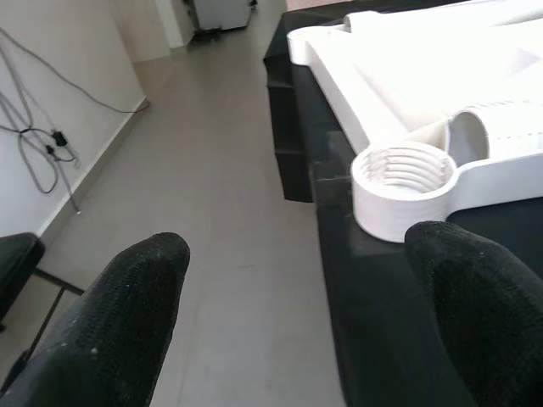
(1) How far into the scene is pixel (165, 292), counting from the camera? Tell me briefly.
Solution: The distance from the camera to pixel (165, 292) is 8.2 cm.
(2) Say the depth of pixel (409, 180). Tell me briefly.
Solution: Pixel (409, 180) has a depth from the camera of 20.6 cm.
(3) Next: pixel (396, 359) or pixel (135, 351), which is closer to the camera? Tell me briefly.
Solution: Depth-wise, of pixel (396, 359) and pixel (135, 351), the nearer is pixel (135, 351).
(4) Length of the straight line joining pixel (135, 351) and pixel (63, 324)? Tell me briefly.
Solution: distance from pixel (135, 351) to pixel (63, 324) is roughly 1.4 cm
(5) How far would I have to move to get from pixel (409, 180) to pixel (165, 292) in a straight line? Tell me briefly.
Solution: Straight-line distance, pixel (409, 180) to pixel (165, 292): 16.7 cm.
